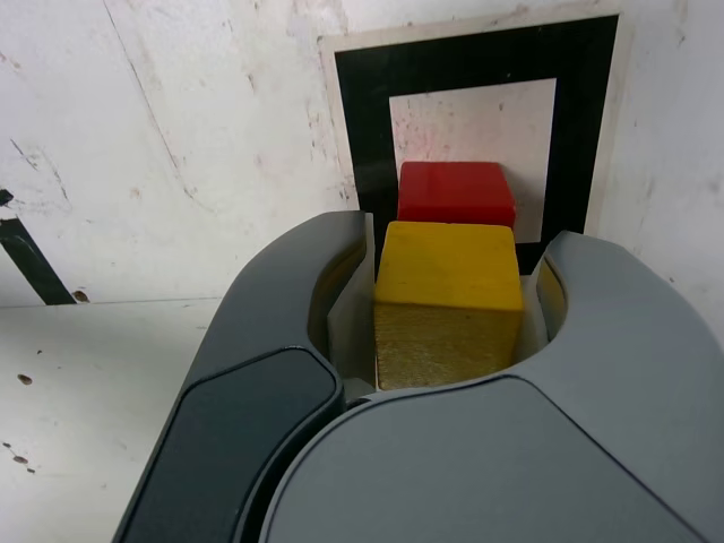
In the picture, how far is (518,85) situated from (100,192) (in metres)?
0.188

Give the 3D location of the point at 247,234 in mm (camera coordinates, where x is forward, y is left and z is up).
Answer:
(211, 53, 18)

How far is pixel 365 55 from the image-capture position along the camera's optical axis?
0.526 ft

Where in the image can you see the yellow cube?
(447, 293)

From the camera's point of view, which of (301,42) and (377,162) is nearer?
(301,42)

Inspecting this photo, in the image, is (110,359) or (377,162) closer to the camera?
(377,162)

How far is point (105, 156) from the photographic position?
0.194 m

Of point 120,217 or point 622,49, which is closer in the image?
point 622,49

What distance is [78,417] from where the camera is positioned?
0.317 metres

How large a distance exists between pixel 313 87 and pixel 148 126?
0.073 meters

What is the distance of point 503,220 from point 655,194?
0.274 feet

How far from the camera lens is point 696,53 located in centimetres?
15.0

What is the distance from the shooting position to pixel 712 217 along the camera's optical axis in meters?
0.184

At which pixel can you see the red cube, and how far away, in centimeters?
[456,192], 15.5 centimeters

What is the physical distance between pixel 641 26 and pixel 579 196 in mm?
63

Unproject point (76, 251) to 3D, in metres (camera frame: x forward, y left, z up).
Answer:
(0.228, 0.147, 0.011)

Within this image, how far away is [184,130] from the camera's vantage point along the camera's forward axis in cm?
18.4

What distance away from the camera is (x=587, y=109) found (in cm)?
16.4

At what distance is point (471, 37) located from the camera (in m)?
0.154
